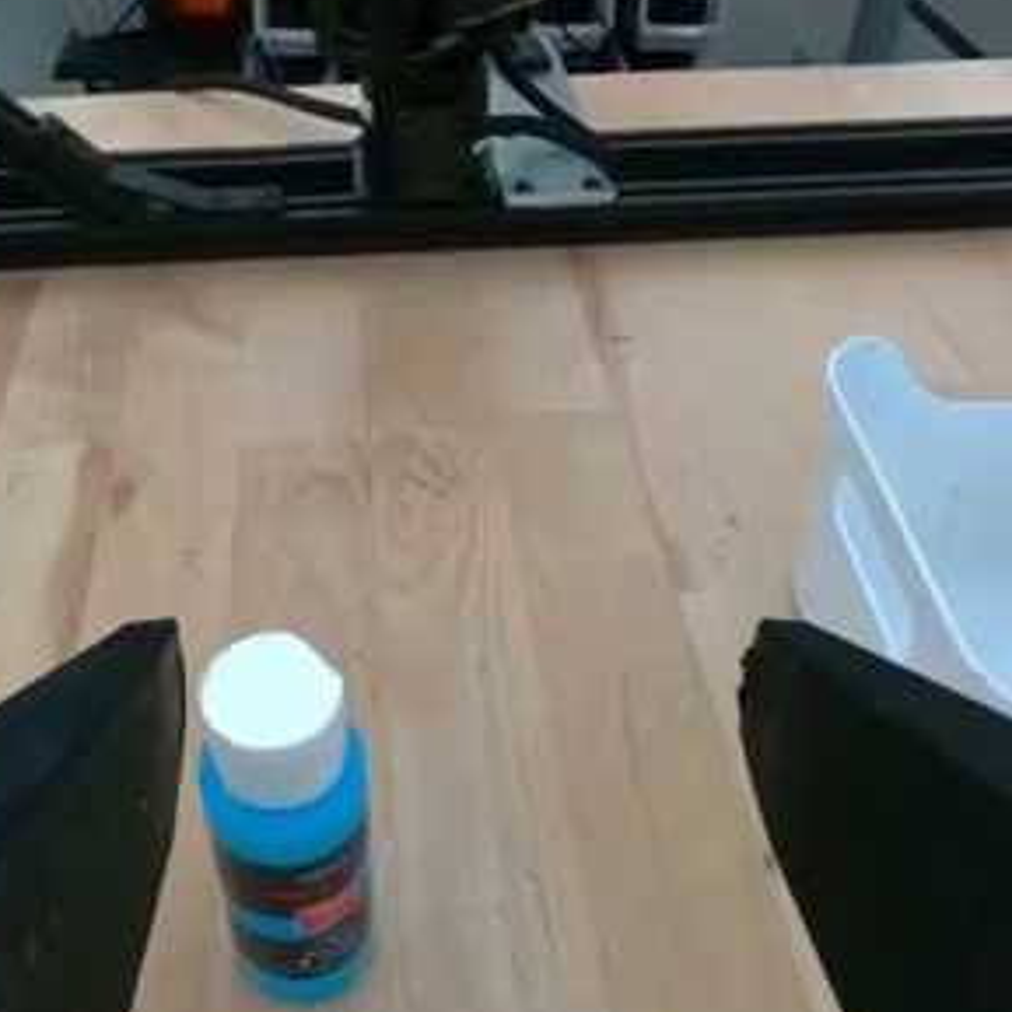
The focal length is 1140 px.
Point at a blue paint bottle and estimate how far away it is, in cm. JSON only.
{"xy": [285, 747], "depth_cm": 20.4}
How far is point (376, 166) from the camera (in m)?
0.503
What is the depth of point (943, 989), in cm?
7.6
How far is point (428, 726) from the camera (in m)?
0.323
